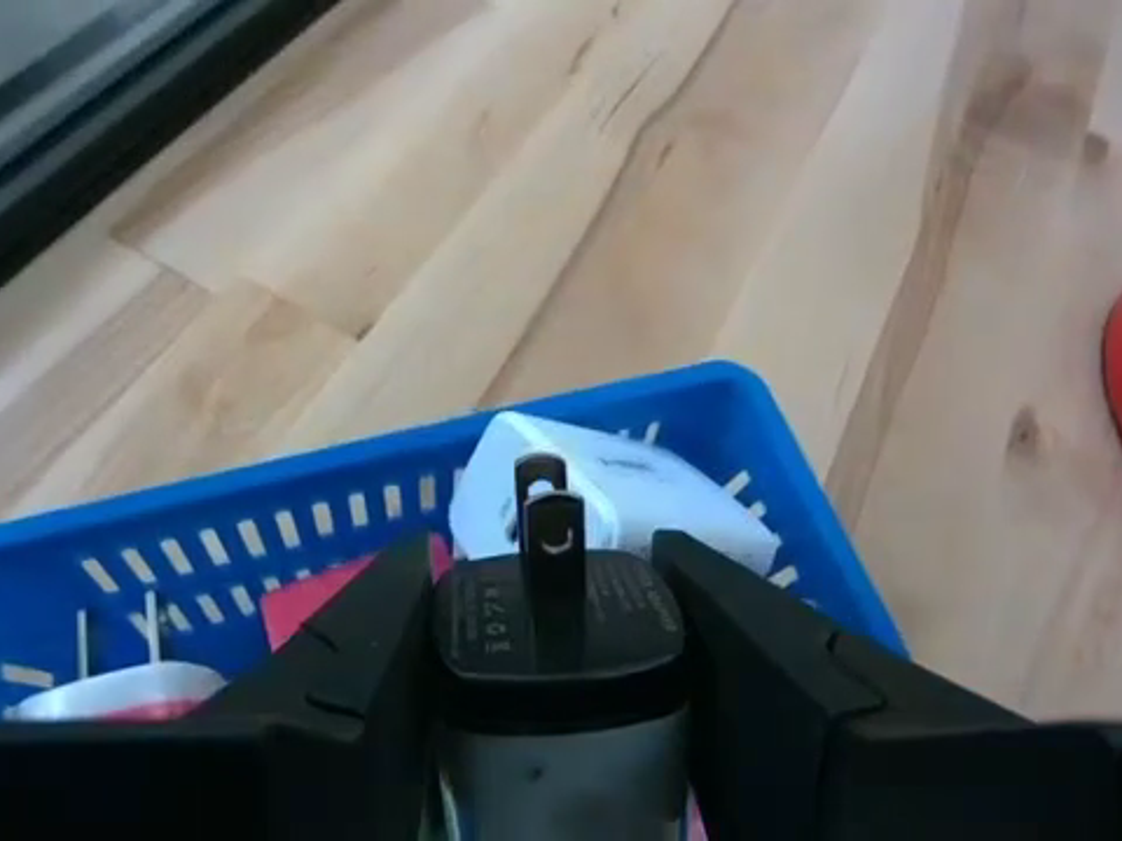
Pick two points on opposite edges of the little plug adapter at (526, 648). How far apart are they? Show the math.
True span ≈ 2.6 cm
Opposite edges: (433, 648), (686, 648)
Span in the image = 686 - 433 = 253 px
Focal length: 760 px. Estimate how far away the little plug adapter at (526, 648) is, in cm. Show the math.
Distance = focal length × true span / span in the image = 760 × 2.6 / 253 = 7.8 cm
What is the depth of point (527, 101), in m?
0.266
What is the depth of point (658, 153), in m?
0.259
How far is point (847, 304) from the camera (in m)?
0.234
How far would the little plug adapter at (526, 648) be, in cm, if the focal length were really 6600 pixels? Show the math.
Distance = focal length × true span / span in the image = 6600 × 2.6 / 253 = 67.8 cm
